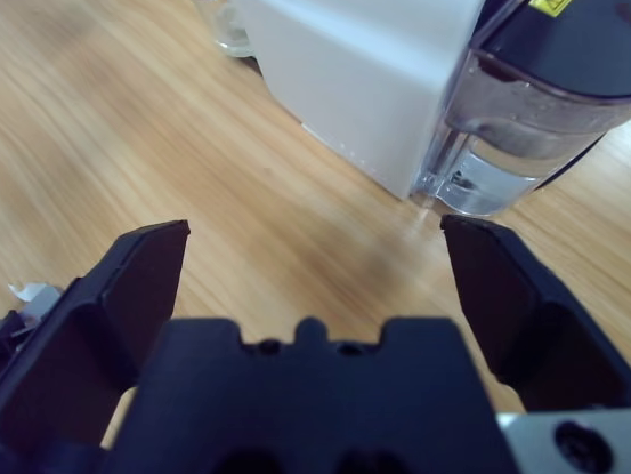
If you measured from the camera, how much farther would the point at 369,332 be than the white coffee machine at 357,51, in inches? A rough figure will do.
3 inches
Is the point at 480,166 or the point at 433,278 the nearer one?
the point at 480,166
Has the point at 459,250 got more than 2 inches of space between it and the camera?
yes
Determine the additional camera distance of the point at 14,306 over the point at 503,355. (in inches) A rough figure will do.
9 inches
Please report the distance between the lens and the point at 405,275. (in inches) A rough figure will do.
11 inches
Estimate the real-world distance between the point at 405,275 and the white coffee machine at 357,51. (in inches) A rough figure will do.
7 inches
